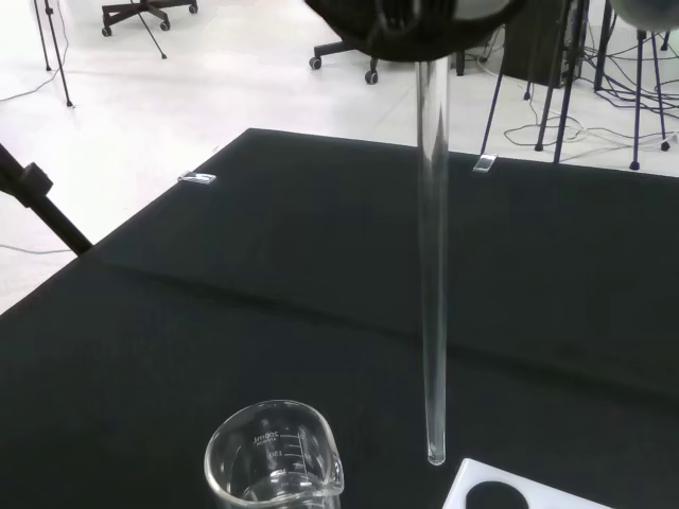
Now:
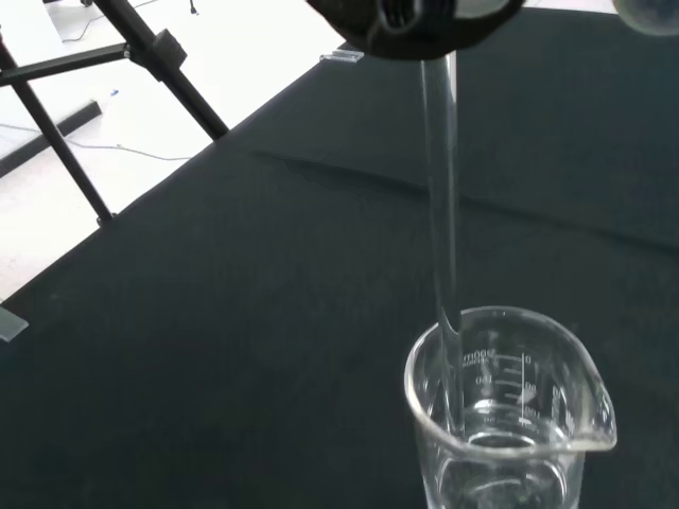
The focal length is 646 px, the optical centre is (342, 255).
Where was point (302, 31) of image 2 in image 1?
[179, 127]
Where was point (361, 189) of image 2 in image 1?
[205, 298]
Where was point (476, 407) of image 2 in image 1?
[271, 476]
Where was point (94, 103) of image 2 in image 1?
out of view
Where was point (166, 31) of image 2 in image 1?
[33, 164]
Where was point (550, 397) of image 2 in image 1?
[316, 462]
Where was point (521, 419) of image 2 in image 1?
[305, 482]
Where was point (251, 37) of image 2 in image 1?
[129, 132]
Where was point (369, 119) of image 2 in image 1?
[216, 236]
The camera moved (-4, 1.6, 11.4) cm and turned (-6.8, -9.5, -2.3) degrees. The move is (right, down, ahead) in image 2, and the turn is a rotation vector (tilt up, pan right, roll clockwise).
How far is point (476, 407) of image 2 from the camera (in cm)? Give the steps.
In image 1: (271, 476)
Lens distortion: small
With the camera's turn undone = (271, 476) rotated by (6.8, 9.5, 2.3) degrees = (372, 392)
Parallax in x = 372 - 476 = -104 px
Pixels from centre = 372 - 342 = 30 px
Depth = (focal length × move right - pixels from centre × move ahead) / parallax = (646 × (-4) - 30 × 11.4) / (-104) = (-2584 - 342) / (-104) = -2926 / (-104) = 28.1 cm
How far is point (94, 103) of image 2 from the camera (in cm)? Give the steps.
In image 1: out of view, so can't triangulate
Depth by eye ≈ 238.8 cm
